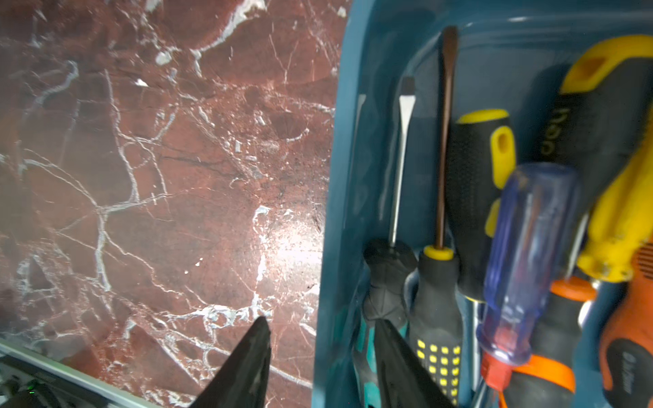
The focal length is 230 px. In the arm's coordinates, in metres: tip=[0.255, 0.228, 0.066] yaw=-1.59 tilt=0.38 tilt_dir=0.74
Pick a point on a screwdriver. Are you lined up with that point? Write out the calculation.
Screwdriver: pixel (434, 315)
Where the gripper would land: (322, 331)
Gap right in the picture ≈ 0.048 m
Gap up in the picture ≈ -0.005 m, after correcting for the viewing angle (in raw pixels, the point is above the landing spot)
Picture right, in the arm's axes = (cos(yaw), sin(yaw)) = (cos(-1.59), sin(-1.59)) = (-0.019, -1.000)
Picture up, in the arm's axes = (-sin(yaw), cos(yaw)) = (1.000, -0.019)
Move = gap right × picture right + gap up × picture up = 0.048 × (-0.019, -1.000) + (-0.005) × (1.000, -0.019) = (-0.006, -0.048) m
Target = tip + move = (0.255, 0.228) + (-0.006, -0.048) = (0.249, 0.180) m
Length of the move = √((-0.006)² + (-0.048)²) = 0.048 m
Lined up (within 0.02 m)? 0.048 ≥ 0.02, so no
